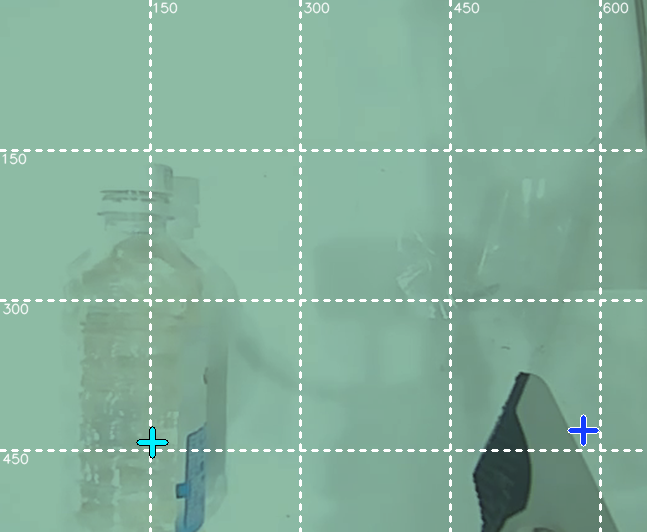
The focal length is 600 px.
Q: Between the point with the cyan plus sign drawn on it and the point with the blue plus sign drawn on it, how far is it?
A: The distance is about 0.203m.
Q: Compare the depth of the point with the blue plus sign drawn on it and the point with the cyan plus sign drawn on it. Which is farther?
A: I'd go with the point with the blue plus sign drawn on it.
